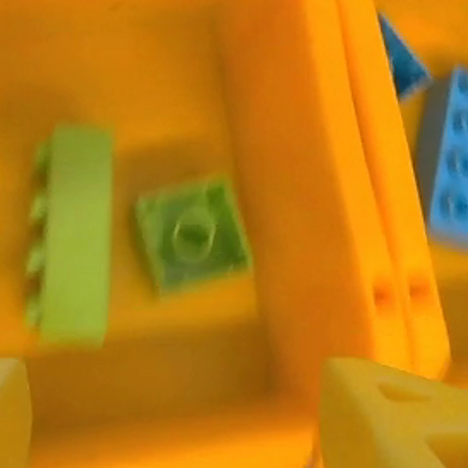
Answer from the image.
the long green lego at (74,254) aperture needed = 2.1 cm.
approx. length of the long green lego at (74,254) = 6.4 cm.
